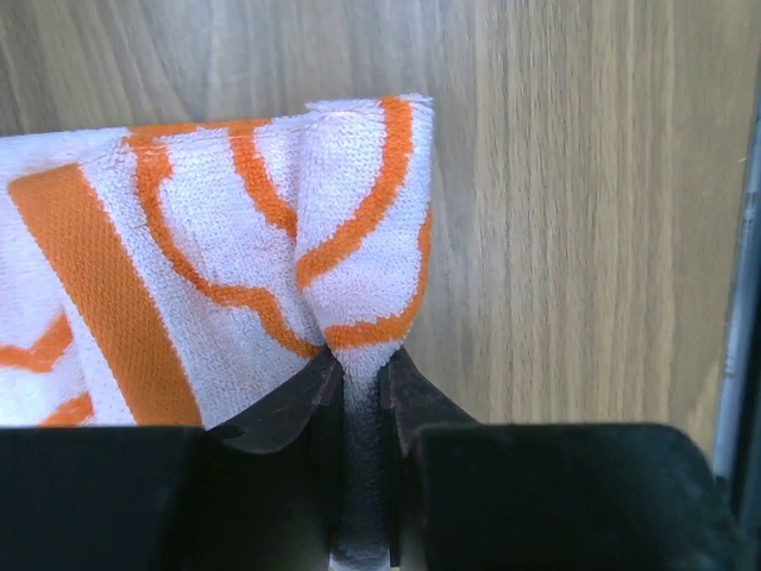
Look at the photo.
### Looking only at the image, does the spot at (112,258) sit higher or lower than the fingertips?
Higher

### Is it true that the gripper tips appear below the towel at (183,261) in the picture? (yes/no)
Yes

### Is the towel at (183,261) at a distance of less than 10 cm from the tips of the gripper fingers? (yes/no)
Yes

